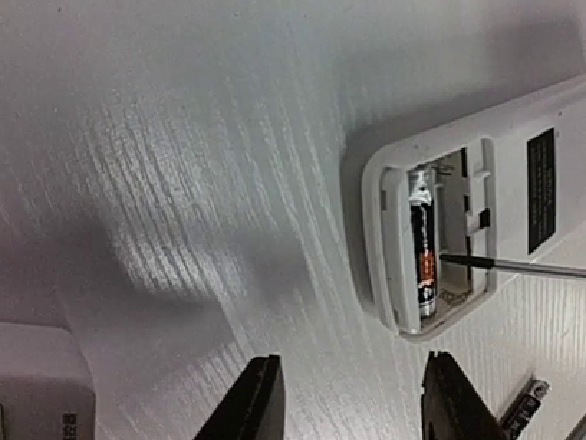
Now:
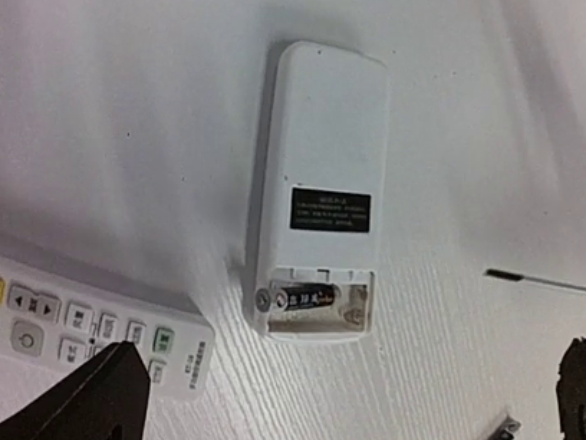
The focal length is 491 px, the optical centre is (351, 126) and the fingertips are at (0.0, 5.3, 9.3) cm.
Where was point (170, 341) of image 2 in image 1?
out of view
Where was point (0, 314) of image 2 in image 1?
out of view
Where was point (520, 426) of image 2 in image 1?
[548, 388]
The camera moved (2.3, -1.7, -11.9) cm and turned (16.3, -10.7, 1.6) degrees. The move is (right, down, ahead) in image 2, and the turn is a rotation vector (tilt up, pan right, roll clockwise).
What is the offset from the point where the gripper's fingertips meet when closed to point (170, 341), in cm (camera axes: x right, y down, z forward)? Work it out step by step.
Match in image 1: out of view, so can't triangulate
Estimated depth ≈ 16.7 cm
Right of the camera ≈ -7.0 cm
Down from the camera ≈ 8.2 cm
Offset = (right, down, depth) − fingertips = (-7.0, 8.2, 16.7) − (0.0, 5.3, 9.3) = (-7.0, 2.9, 7.4) cm
Is that point where the fingertips would close? no
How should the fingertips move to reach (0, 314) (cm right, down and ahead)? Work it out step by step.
Match in image 1: out of view, so can't triangulate
Estimated depth ≈ 13.9 cm
Right of the camera ≈ -12.9 cm
Down from the camera ≈ 6.9 cm
Offset = (right, down, depth) − fingertips = (-12.9, 6.9, 13.9) − (0.0, 5.3, 9.3) = (-12.9, 1.6, 4.6) cm
Is that point where the fingertips would close? no
